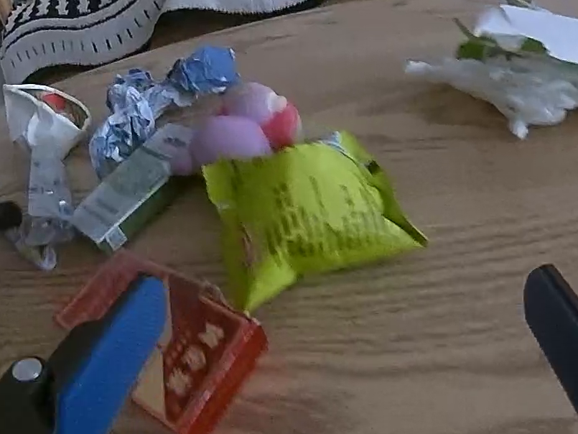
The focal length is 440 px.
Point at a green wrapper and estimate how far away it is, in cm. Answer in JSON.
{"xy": [309, 214], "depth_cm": 16.8}
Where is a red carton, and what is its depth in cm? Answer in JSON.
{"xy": [201, 358], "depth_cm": 14.4}
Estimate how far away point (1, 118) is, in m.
0.432
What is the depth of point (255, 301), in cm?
16.4
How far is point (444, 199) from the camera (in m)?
0.212
